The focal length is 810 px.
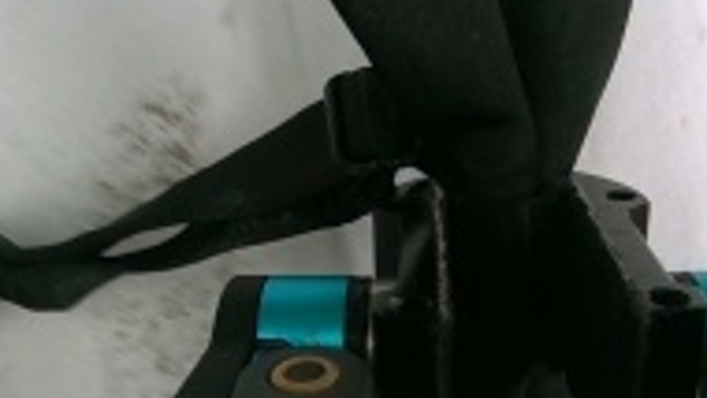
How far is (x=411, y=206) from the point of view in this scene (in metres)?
0.090

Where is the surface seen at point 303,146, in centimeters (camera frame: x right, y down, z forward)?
(-0.6, -0.7, 10.3)

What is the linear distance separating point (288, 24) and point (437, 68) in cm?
4.8

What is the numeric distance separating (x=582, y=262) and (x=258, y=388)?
4.0 centimetres

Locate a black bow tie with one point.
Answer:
(470,9)

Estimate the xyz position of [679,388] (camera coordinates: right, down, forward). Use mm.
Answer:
(30, 18, 72)

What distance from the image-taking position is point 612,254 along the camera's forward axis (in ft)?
0.261

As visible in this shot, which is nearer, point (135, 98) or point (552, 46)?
point (552, 46)

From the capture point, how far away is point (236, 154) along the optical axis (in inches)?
4.75

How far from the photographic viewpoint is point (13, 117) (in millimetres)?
124

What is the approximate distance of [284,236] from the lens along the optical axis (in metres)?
0.108

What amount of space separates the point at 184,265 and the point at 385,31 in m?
0.057

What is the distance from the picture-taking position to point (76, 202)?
0.411 ft

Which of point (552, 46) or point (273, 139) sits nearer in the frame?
point (552, 46)

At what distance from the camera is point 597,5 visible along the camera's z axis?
8.8 cm

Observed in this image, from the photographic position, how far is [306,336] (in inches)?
3.20

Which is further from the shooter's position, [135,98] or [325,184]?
[135,98]
